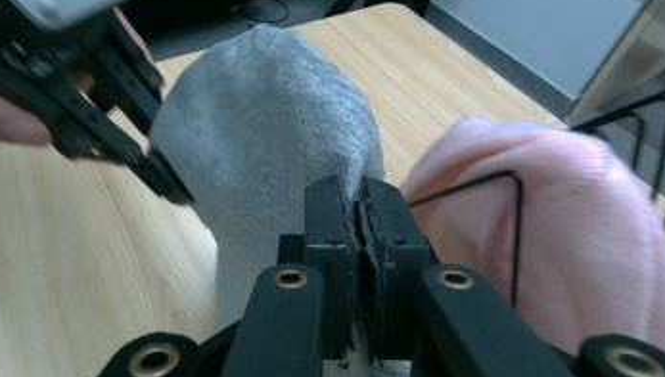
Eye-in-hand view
d(the surface at column 648, row 6, the cloth at column 568, row 234) (centimeters): 134
the surface at column 648, row 6 compared to the cloth at column 568, row 234, nearer: cloth at column 568, row 234
distance from camera to the surface at column 22, row 364 (centimeters): 27
the surface at column 37, row 192 to the surface at column 137, row 278 straight line (centimeters): 14
measured distance the surface at column 474, row 293 to the surface at column 22, row 364 (centimeters): 33
